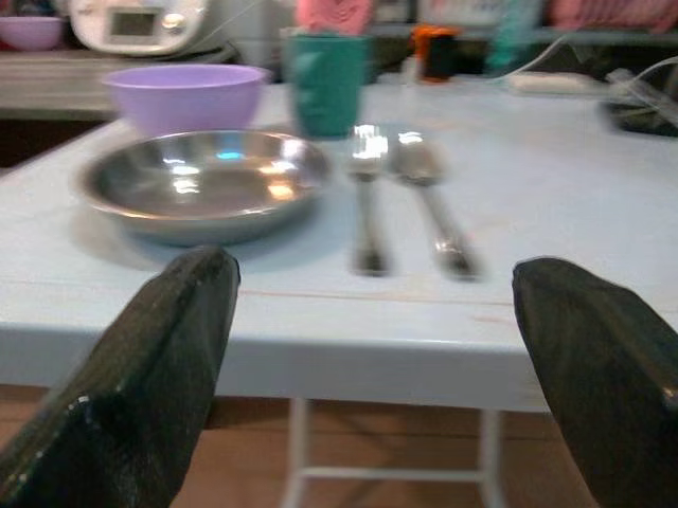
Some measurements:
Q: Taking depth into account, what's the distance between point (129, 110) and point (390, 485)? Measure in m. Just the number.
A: 0.826
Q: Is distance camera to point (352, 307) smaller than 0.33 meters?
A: yes
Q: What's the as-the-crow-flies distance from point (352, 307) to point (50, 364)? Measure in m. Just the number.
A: 0.138
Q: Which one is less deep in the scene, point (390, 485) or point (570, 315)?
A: point (570, 315)
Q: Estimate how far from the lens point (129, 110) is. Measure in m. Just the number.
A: 0.360
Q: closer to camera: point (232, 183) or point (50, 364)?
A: point (50, 364)
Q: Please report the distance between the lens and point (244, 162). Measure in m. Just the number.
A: 0.338
